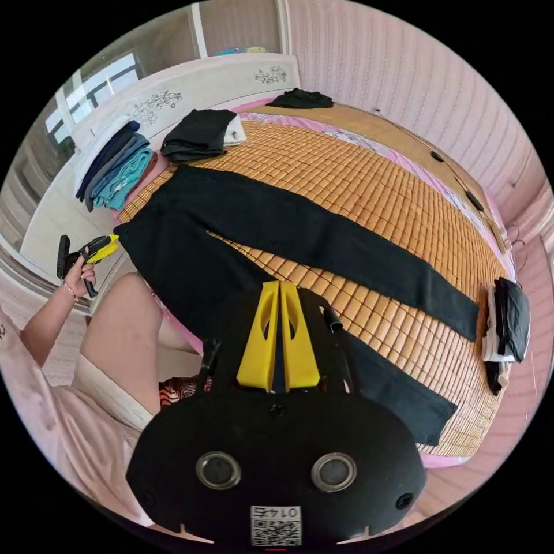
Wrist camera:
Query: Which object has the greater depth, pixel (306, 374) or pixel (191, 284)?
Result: pixel (191, 284)
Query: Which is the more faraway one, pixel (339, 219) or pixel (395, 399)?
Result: pixel (339, 219)
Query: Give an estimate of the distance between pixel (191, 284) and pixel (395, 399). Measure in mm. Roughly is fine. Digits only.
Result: 496
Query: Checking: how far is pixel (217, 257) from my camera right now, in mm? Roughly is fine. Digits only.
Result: 343
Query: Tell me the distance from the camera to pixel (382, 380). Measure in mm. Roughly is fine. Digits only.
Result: 242
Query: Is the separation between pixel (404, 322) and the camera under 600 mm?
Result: yes
